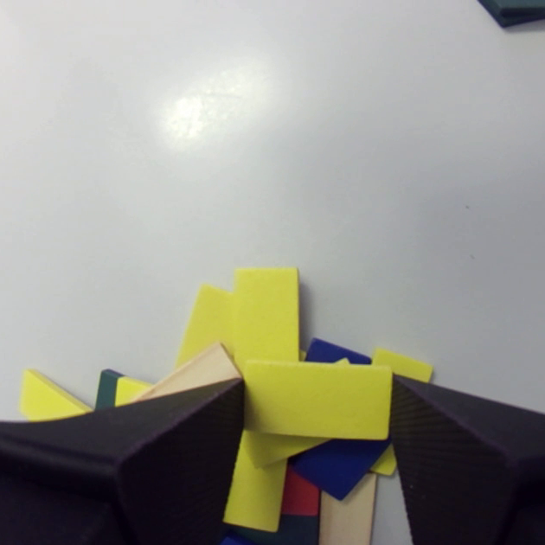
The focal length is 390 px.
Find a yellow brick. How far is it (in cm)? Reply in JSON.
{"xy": [266, 286], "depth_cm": 12.6}
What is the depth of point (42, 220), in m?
0.144
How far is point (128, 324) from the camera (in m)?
0.138
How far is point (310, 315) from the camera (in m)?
0.136
